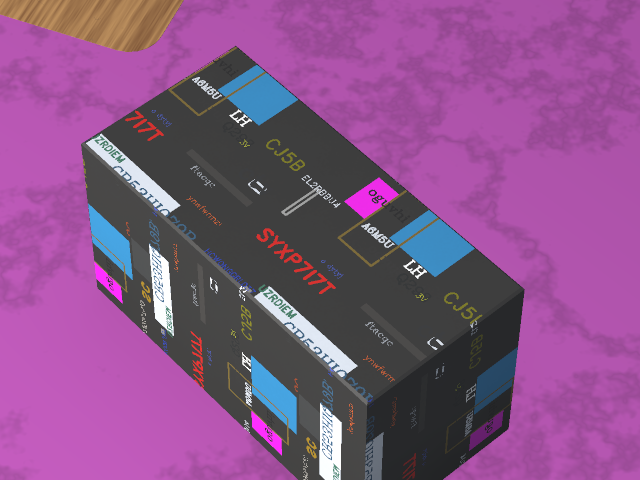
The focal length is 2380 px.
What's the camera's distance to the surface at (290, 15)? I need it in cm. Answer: 83.3 cm
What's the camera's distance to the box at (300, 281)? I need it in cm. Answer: 67.0 cm
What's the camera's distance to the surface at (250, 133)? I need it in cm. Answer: 70.4 cm
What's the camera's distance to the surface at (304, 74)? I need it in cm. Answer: 81.6 cm
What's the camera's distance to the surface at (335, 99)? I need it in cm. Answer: 80.9 cm
